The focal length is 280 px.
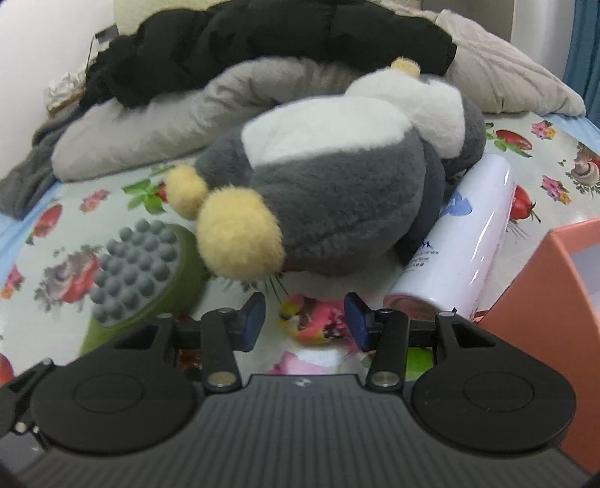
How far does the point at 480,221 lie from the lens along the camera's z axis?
0.565ft

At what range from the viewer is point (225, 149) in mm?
200

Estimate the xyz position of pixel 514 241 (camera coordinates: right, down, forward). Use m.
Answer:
(0.209, 0.009, 0.220)

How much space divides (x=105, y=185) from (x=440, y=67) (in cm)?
50.6

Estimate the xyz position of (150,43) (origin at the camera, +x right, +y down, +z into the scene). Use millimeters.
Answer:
(-249, -305, 322)

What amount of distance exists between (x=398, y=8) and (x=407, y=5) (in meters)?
0.859

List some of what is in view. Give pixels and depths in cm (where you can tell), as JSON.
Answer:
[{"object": "white spray can", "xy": [464, 244], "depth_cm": 16.0}, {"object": "orange box", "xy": [551, 300]}]

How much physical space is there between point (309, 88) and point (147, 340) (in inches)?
13.56

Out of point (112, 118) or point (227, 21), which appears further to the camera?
point (112, 118)

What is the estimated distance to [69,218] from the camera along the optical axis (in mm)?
294

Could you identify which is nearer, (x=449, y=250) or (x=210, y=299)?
(x=449, y=250)

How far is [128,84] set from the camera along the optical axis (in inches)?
13.73

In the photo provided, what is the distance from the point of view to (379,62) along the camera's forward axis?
0.951 feet

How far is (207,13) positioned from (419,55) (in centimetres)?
39.5

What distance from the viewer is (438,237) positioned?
173mm

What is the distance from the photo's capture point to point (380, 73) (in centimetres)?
22.7

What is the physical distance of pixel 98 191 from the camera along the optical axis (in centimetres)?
32.6

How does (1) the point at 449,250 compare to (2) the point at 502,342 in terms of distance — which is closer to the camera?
(2) the point at 502,342
